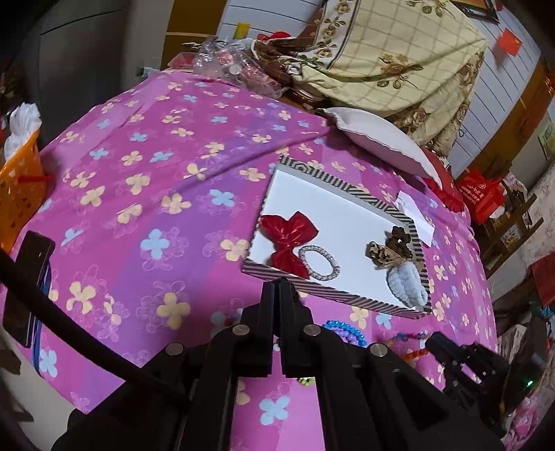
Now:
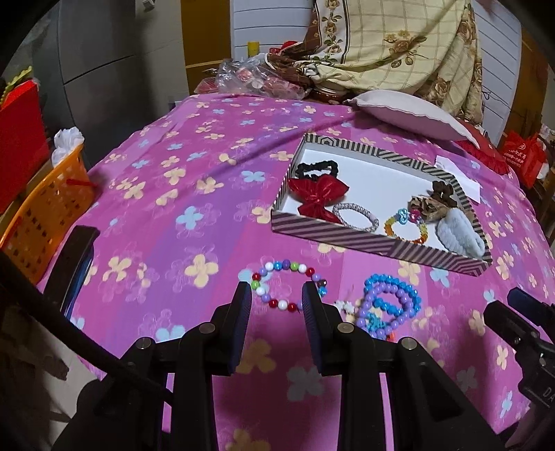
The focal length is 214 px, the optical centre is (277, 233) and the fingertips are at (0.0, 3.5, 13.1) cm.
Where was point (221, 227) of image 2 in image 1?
[189, 260]
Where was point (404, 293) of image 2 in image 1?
[353, 337]
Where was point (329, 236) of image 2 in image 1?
[294, 282]
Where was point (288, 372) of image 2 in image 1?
[260, 404]
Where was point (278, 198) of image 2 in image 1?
[250, 238]
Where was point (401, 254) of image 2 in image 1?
[356, 303]
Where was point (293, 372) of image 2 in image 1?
[264, 403]
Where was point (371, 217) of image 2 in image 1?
[333, 262]
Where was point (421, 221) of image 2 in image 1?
[376, 266]
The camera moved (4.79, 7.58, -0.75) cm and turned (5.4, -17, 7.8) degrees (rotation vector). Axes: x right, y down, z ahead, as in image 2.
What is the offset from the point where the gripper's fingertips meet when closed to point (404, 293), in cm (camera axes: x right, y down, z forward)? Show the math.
Same point in image 1: (353, 337)
Lens distortion: too large to triangulate
Estimated depth ≈ 20.1 cm
Right of the camera ≈ 14.1 cm
Down from the camera ≈ 6.7 cm
From the fingertips = (right, down, depth) − fingertips = (14.1, 6.7, 20.1) − (0.0, 3.5, 13.1) = (14.1, 3.2, 7.0) cm
Between the fingers? no
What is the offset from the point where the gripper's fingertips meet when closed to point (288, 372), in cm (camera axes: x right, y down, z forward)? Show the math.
Same point in image 1: (260, 404)
Lens distortion: too large to triangulate
Estimated depth ≈ 16.2 cm
Right of the camera ≈ 0.9 cm
Down from the camera ≈ 12.5 cm
From the fingertips = (right, down, depth) − fingertips = (0.9, 12.5, 16.2) − (0.0, 3.5, 13.1) = (0.9, 9.0, 3.1) cm
Between the fingers? no
